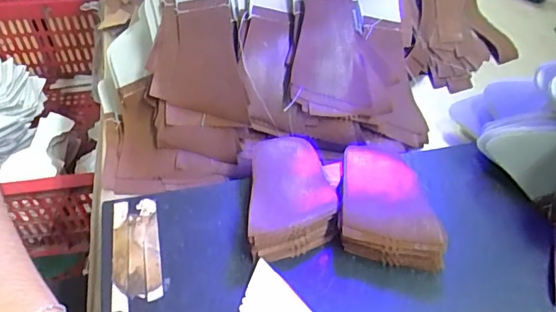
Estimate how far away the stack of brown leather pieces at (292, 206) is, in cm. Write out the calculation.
Edges: (290, 136), (290, 257)
Physical span ≈ 8.4 cm
Span in the image = 257 - 136 = 121 px
Focal length ≈ 490 px
Depth = focal length · physical span / span in the image = 490 · 8.4 / 121 = 34.0 cm
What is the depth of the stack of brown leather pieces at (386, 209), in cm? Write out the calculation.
Edges: (393, 152), (393, 265)
Physical span ≈ 7.6 cm
Span in the image = 265 - 152 = 113 px
Depth = focal length · physical span / span in the image = 490 · 7.6 / 113 = 33.0 cm
